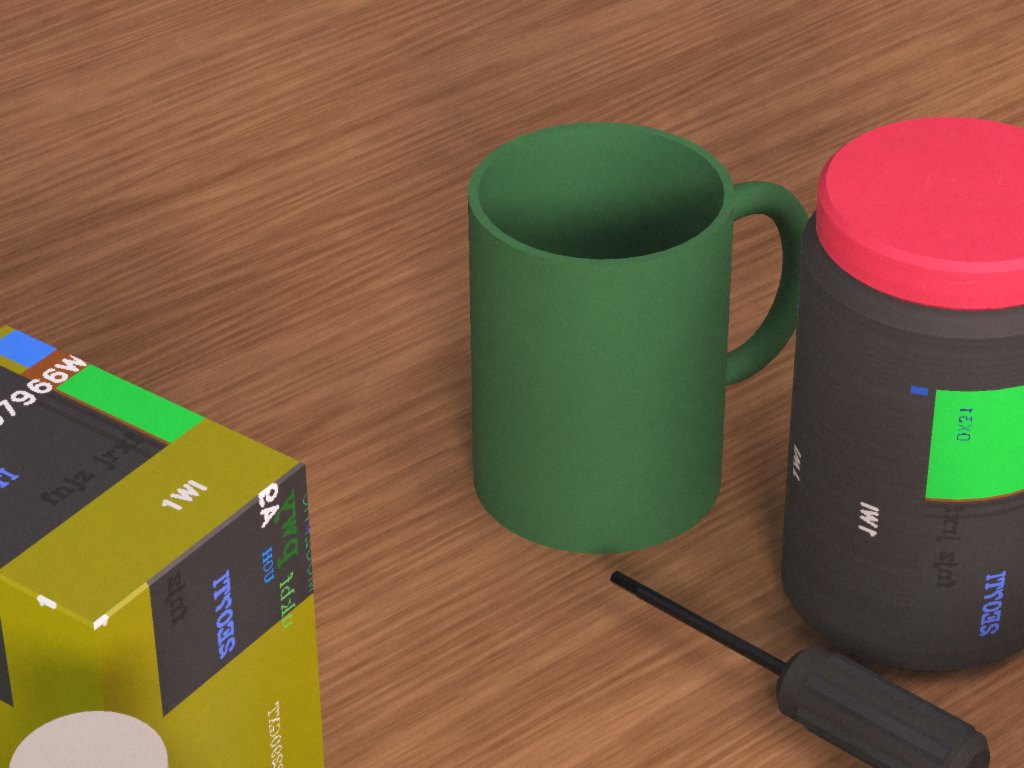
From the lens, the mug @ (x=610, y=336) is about 31.6 inches away.
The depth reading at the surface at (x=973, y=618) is 31.0 inches.
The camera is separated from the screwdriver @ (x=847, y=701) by 30.1 inches.
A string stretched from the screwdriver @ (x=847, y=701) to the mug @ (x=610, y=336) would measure 4.8 inches.
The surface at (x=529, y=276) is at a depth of 31.4 inches.
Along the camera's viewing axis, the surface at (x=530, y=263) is 31.2 inches out.
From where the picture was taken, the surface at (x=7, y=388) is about 25.4 inches away.
